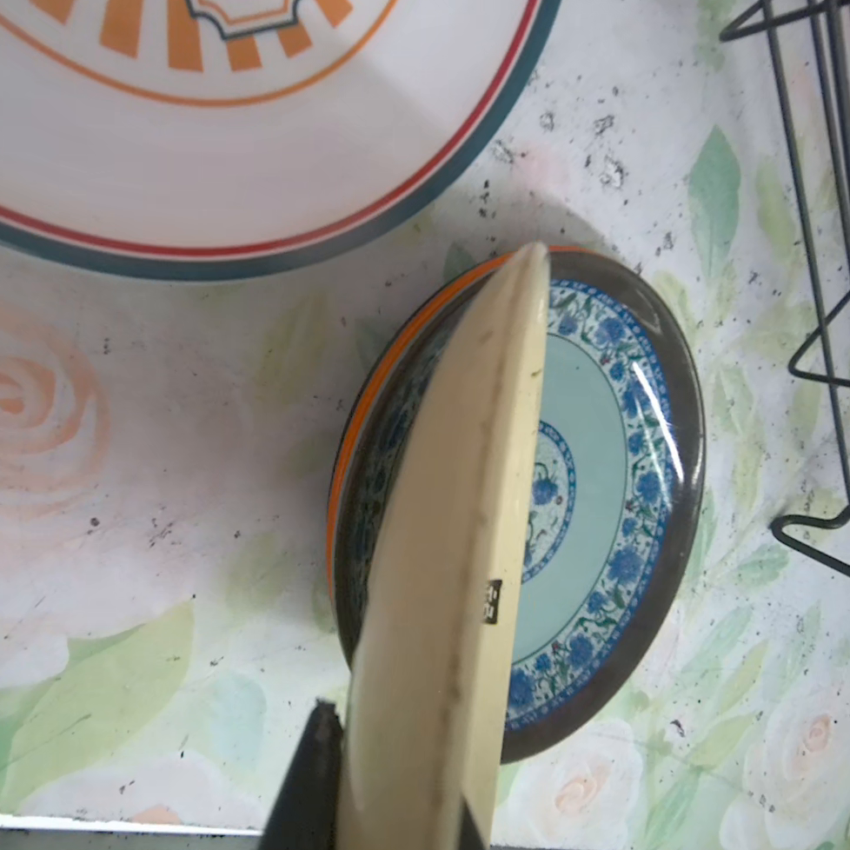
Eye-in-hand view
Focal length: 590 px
- If someone looks at this photo as it is, which side, left or right, should they search for the blue-patterned plate at (621, 427)?
= right
- Would the blue-patterned plate at (621, 427) get closer to the centre if the camera's view shifted right?
= yes
